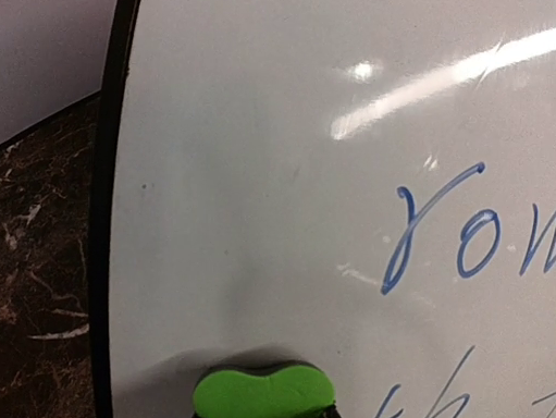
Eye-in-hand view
Pixel (428, 204) has a depth from the camera of 9.7cm.
Pixel (111, 103) sits 8.4cm from the camera.
The camera sees pixel (114, 290) at a depth of 9.2cm.
